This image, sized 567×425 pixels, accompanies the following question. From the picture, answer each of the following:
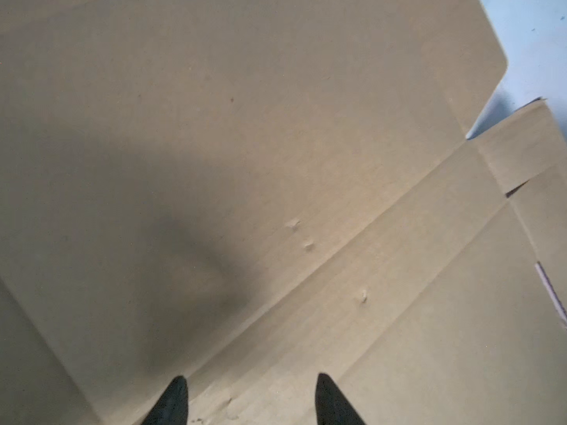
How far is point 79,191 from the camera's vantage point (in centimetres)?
10.7

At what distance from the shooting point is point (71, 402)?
92mm

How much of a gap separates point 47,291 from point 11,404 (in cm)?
4.2

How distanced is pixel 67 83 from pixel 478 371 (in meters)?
0.28

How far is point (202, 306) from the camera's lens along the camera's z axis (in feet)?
0.39

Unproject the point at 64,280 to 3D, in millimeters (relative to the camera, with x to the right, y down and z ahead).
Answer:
(-94, 27, 99)

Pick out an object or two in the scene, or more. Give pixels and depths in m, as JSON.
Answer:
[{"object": "flat cardboard sheet", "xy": [249, 141], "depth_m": 0.144}]

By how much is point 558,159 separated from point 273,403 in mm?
288

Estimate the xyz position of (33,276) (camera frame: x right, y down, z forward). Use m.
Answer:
(-0.105, 0.025, 0.095)

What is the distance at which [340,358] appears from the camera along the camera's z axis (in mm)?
145

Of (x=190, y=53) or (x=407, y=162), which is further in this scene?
(x=407, y=162)

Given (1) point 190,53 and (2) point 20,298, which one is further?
(1) point 190,53

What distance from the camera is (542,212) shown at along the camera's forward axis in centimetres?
23.2

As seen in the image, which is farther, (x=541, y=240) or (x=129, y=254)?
(x=541, y=240)

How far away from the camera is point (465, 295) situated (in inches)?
7.40

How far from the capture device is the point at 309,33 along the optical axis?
0.563 feet

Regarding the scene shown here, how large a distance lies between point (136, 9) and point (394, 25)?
164 mm

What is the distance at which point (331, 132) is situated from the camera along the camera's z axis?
6.54 inches
